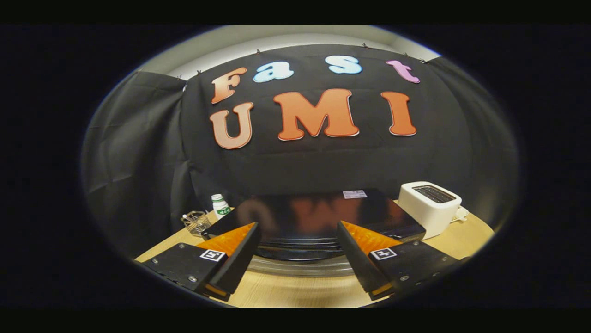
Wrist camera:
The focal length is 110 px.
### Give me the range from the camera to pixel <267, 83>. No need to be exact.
Around 42 cm

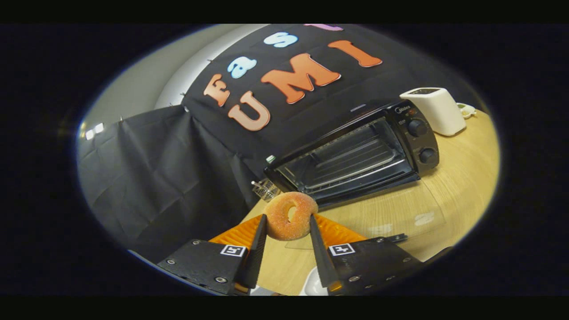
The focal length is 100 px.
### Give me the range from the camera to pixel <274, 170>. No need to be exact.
Around 31 cm

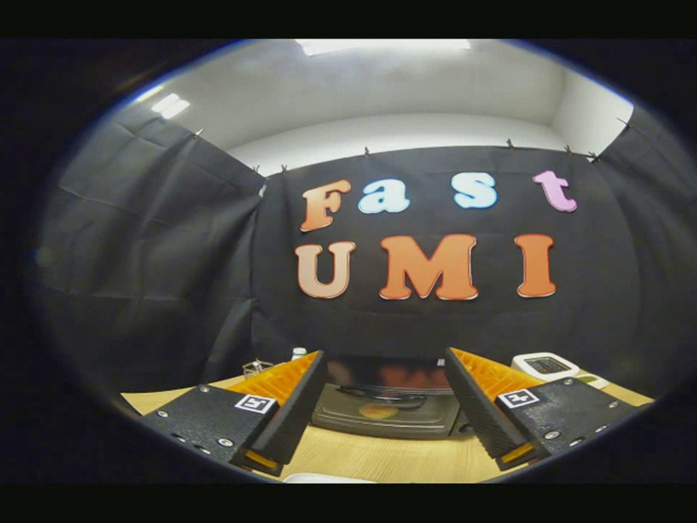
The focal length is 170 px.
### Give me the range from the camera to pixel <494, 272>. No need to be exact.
Around 51 cm

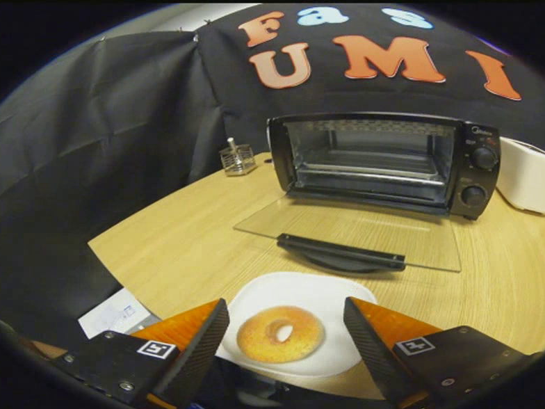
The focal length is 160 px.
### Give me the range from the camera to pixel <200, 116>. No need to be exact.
Around 71 cm

